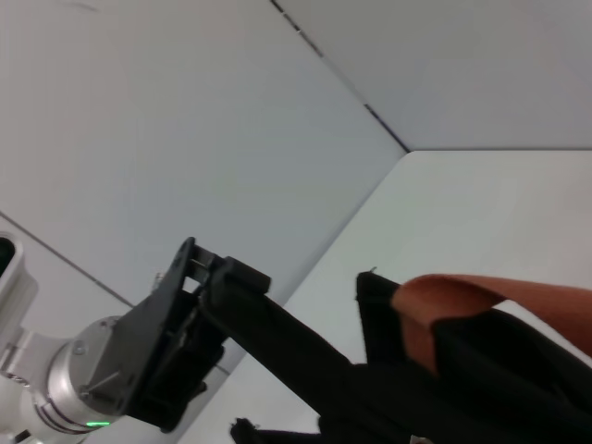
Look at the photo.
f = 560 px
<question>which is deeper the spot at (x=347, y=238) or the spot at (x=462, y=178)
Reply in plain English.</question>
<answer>The spot at (x=347, y=238) is more distant.</answer>
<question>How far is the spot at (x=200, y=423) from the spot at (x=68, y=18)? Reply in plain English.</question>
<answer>0.508 m or so.</answer>
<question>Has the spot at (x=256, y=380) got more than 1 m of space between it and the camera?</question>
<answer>no</answer>
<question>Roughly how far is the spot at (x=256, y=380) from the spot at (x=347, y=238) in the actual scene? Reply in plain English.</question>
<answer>roughly 0.220 m</answer>
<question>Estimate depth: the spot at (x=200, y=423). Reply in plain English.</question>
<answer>Somewhere near 0.713 m.</answer>
